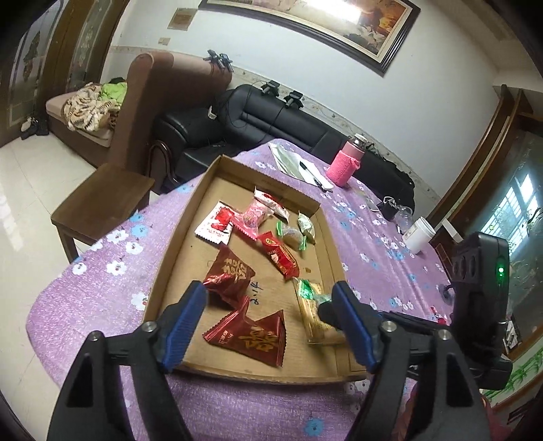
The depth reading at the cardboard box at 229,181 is 13.5 inches.
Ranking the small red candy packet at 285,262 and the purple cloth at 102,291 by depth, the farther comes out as the small red candy packet.
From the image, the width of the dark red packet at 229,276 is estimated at 1.5 inches.
